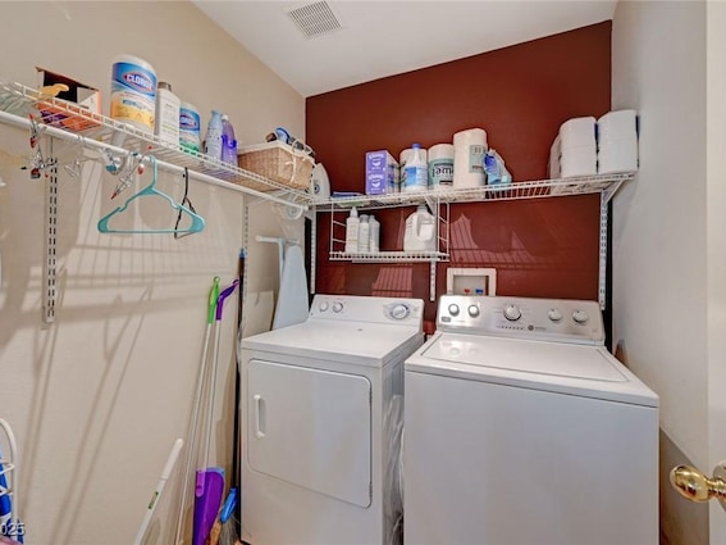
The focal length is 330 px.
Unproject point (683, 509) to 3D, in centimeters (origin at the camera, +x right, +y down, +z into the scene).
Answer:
(99, 73, 101)

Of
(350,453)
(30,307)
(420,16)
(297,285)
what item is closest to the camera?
(30,307)

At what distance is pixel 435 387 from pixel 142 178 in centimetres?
144

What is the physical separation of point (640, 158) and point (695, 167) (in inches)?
19.3

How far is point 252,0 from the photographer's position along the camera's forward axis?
1544mm

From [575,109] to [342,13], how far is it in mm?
1317

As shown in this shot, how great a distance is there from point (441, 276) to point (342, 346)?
866 mm

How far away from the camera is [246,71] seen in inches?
73.8

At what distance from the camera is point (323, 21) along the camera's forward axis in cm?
168

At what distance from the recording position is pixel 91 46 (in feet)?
3.82

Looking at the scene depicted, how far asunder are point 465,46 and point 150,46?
1.61 metres

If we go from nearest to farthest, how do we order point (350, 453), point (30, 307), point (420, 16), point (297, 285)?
point (30, 307) → point (350, 453) → point (420, 16) → point (297, 285)

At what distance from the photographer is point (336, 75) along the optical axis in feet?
7.10

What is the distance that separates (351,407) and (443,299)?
0.81 metres

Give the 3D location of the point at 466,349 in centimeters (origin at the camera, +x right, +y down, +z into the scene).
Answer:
(45, 34, 143)

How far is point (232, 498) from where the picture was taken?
1630mm

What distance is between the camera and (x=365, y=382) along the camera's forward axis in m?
1.33

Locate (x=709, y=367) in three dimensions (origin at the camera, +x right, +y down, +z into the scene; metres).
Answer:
(0.63, 0.17, 0.60)

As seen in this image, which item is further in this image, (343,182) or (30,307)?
(343,182)

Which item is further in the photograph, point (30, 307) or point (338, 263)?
point (338, 263)

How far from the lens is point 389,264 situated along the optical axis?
2.18 metres

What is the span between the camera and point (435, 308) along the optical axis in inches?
80.0

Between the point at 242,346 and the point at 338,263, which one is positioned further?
the point at 338,263
